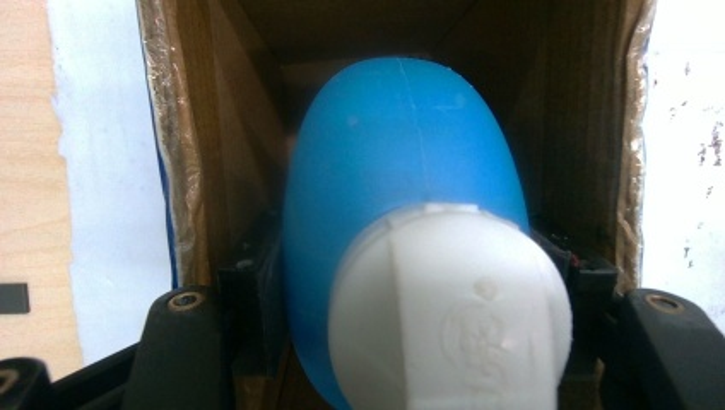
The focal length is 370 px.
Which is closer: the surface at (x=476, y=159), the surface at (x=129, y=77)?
The surface at (x=476, y=159).
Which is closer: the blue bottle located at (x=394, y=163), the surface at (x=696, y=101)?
The blue bottle located at (x=394, y=163).
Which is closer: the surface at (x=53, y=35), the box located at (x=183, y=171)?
The box located at (x=183, y=171).
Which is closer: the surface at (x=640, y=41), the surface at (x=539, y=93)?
The surface at (x=640, y=41).
